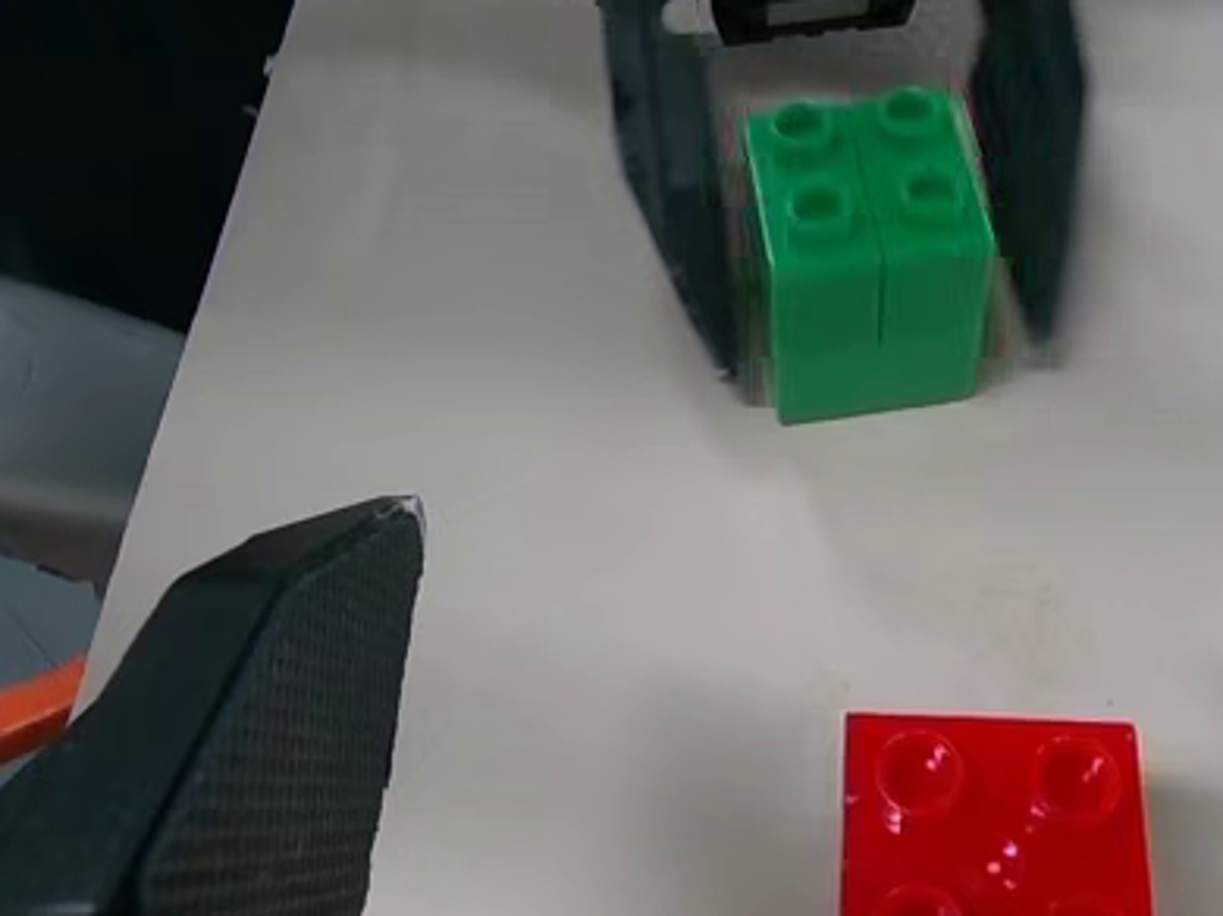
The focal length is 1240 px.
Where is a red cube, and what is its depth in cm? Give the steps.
Location: (998, 876)
Endpoints: (841, 886), (1152, 896)
Size in the image = √((1152 - 841)² + (896 - 886)²) = 311 px
Real size ≈ 2.9 cm
Distance from the camera = focal length × real size / size in the image = 1240 × 2.9 / 311 = 11.6 cm
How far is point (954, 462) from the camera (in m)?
0.184
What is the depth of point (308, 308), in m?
0.206
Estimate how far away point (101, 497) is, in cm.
37.9
